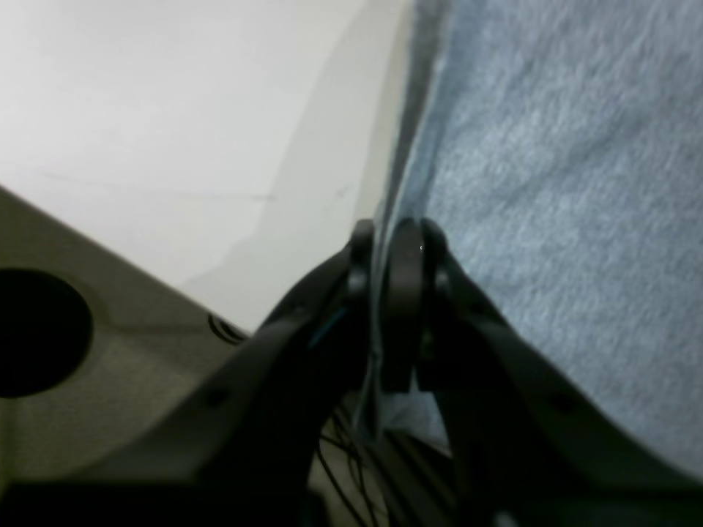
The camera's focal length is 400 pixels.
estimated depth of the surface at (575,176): 141mm
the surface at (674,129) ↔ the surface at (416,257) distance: 145mm
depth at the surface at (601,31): 142mm
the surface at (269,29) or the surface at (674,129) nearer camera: the surface at (269,29)
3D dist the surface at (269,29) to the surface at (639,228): 153mm
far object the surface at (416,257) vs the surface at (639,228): the surface at (639,228)
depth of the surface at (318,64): 128mm
